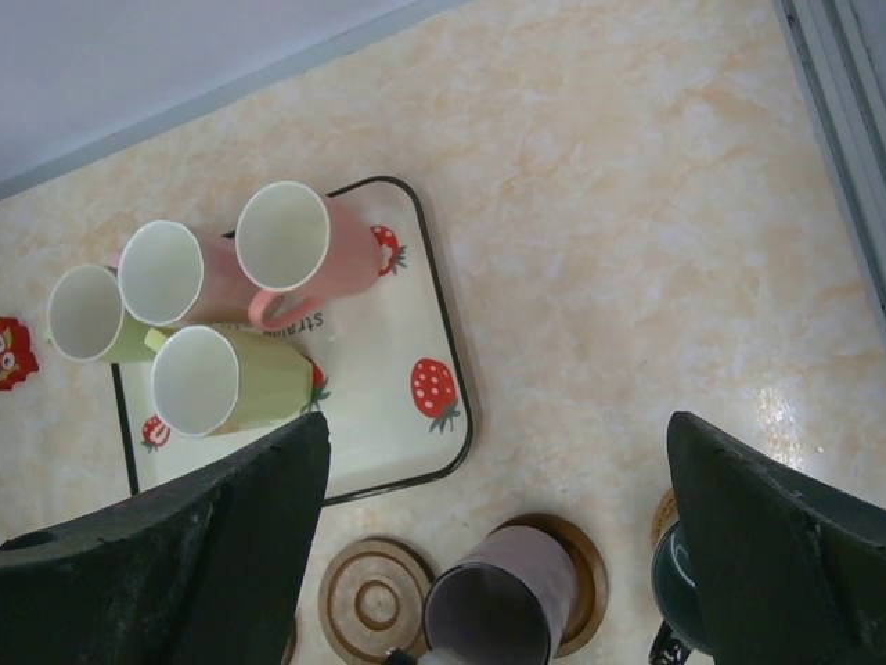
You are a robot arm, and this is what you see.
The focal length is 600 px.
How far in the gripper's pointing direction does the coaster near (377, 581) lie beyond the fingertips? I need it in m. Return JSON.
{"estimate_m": 0.088}
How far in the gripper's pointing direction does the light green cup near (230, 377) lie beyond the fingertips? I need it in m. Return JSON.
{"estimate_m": 0.179}
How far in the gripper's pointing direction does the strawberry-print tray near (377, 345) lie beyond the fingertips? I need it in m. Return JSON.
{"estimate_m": 0.254}
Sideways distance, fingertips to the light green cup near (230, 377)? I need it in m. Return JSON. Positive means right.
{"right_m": -0.203}
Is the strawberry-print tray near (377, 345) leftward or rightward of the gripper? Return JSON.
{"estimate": "left"}
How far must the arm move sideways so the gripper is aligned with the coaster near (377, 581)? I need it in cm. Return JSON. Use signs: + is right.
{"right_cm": -11.2}
